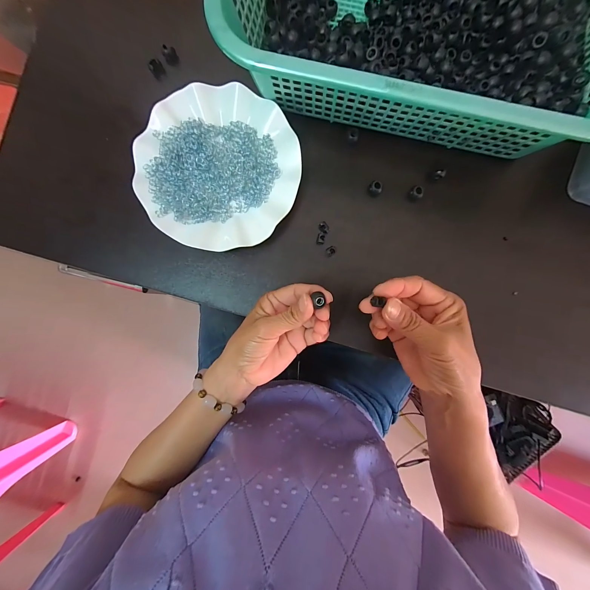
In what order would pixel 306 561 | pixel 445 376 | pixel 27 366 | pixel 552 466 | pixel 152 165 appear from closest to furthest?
1. pixel 306 561
2. pixel 445 376
3. pixel 152 165
4. pixel 27 366
5. pixel 552 466

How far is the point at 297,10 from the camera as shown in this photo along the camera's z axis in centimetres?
28.3

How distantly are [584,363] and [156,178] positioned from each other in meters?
0.530

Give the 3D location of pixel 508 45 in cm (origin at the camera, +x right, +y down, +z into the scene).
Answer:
(23.2, -27.0, 28.5)

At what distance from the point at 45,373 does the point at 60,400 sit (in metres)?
0.115

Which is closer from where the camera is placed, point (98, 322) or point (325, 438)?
point (325, 438)

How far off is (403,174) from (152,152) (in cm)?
29.4

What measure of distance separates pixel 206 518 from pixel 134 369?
1057 mm

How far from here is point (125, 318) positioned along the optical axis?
1040 mm

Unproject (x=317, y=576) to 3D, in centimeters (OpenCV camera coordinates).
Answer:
(1.5, 18.7, 17.5)

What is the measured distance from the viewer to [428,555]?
0.202 m

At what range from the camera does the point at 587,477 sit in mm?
1053

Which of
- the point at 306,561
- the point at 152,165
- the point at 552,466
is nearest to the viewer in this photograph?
the point at 306,561

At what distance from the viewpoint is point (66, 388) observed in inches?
39.07

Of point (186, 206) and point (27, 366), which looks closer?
point (186, 206)

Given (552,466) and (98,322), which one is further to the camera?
(552,466)

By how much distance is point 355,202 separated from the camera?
0.317 metres

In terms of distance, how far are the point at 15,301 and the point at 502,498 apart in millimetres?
1326

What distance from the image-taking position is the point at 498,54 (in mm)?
293

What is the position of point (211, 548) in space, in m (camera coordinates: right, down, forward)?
(-0.057, 0.175, 0.181)

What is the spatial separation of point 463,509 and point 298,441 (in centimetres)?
19.9

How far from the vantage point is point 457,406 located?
23.3cm

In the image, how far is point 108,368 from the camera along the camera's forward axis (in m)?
1.041
